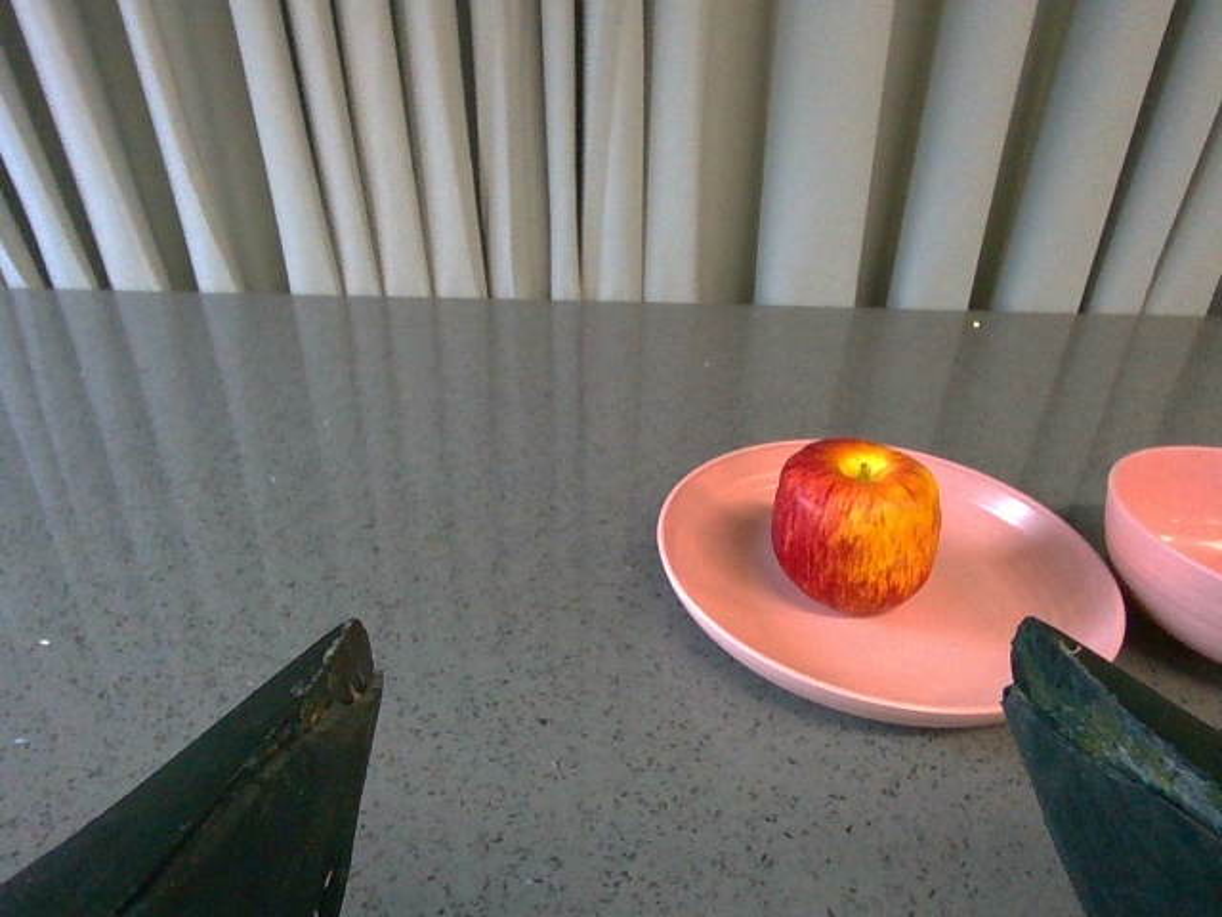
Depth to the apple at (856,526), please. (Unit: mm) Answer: From where the picture was taken, the apple at (856,526) is about 296 millimetres away.
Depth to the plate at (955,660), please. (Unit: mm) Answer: From where the picture was taken, the plate at (955,660) is about 309 millimetres away.
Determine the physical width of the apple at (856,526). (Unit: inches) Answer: A grasp on the apple at (856,526) requires a jaw opening of about 2.6 inches.
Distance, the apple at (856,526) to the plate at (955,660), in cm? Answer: The apple at (856,526) and the plate at (955,660) sit about 7.3 centimetres from each other.
